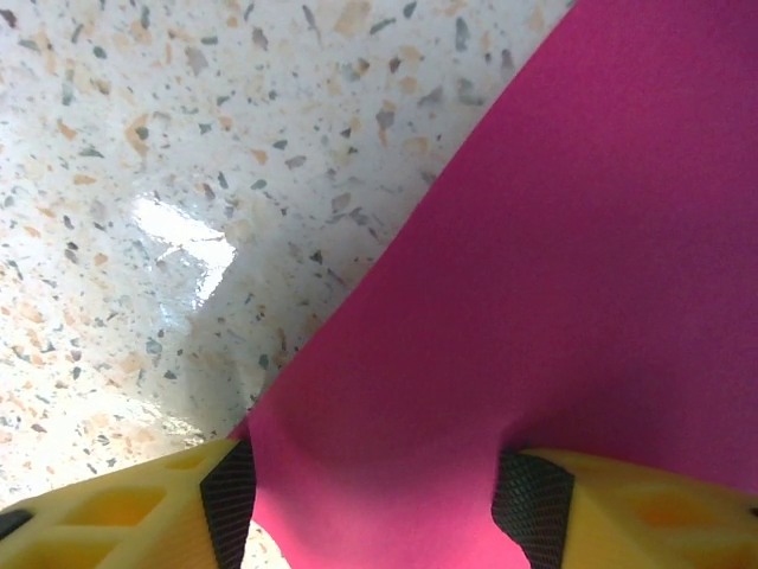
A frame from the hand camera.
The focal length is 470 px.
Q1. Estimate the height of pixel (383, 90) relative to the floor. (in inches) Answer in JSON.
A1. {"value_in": 0.0}

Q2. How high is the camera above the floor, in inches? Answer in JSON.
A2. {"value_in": 2.8}

